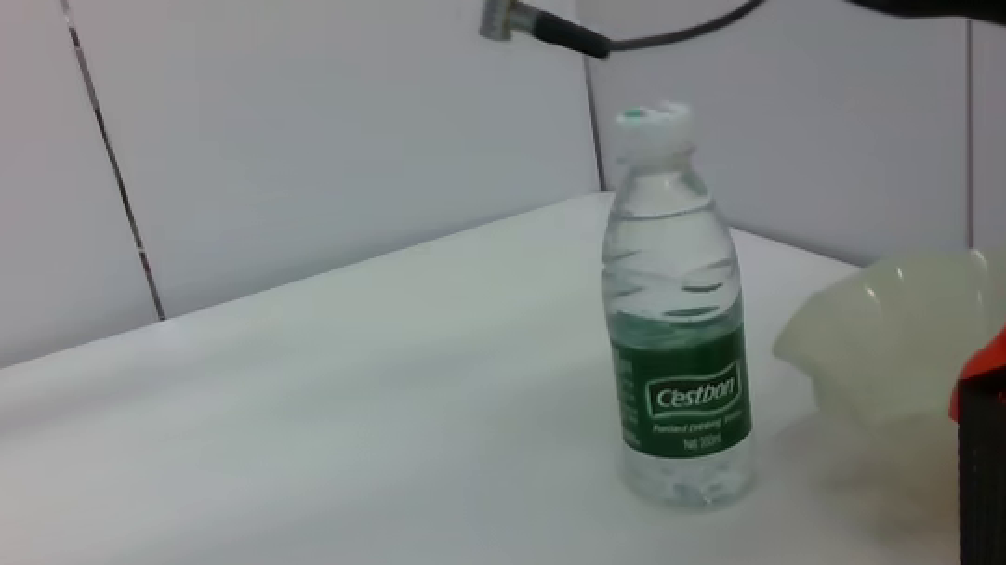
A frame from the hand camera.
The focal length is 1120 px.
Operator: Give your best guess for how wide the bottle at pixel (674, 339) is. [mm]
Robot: approximately 58mm
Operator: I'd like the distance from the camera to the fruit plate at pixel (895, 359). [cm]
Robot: approximately 57cm
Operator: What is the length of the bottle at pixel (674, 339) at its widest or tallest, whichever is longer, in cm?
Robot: approximately 18cm
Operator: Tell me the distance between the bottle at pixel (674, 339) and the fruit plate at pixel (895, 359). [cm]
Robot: approximately 16cm
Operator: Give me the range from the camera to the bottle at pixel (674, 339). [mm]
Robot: approximately 476mm
